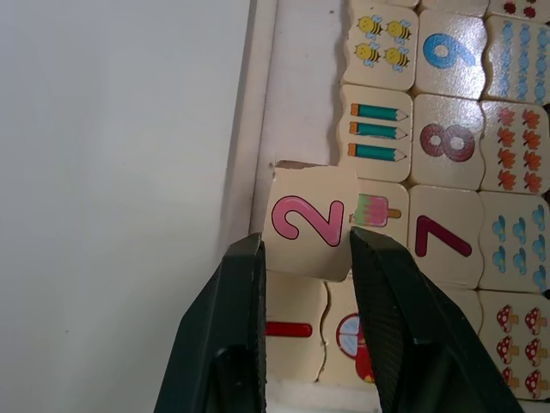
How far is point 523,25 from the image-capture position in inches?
5.33

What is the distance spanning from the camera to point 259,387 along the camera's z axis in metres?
0.063

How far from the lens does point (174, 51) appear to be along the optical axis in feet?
0.430

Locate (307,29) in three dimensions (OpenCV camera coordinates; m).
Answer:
(0.013, -0.070, 0.134)

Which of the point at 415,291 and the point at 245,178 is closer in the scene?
the point at 415,291

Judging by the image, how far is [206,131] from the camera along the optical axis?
5.01 inches

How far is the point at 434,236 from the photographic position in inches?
4.79

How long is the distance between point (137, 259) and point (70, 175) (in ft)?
0.131

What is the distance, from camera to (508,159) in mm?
127

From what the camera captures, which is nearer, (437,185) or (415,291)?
(415,291)

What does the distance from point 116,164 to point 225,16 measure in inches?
2.84

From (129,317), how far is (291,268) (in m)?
0.064

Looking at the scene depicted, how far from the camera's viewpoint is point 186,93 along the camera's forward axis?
12.9 centimetres

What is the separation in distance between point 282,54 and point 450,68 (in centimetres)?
6.6

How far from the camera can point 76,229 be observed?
0.395 feet

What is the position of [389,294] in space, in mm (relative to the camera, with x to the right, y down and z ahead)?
(23, 18, 68)

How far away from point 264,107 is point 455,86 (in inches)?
2.93

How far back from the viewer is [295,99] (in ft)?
0.424

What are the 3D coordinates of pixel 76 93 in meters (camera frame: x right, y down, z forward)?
(-0.075, -0.043, 0.127)

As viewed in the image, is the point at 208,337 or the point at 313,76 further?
the point at 313,76

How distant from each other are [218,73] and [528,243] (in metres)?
0.133
